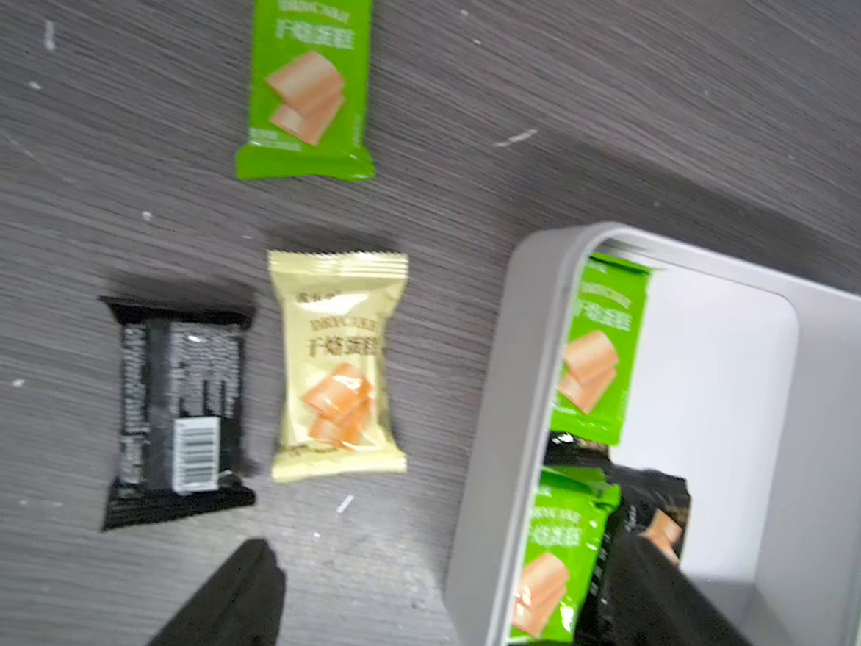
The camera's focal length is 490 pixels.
[request] If the pale yellow packet near <337, 292> and the black packet near <181, 347> traded places in a tray, with the black packet near <181, 347> moving to where the pale yellow packet near <337, 292> is, which way in the image would the black packet near <181, 347> move, left or right?
[A] right [B] left
[reply] A
[request] Turn the photo upside down with a half-turn. Is the pale yellow packet near <337, 292> then to the right or left of the black packet near <181, 347>?
[A] right [B] left
[reply] B
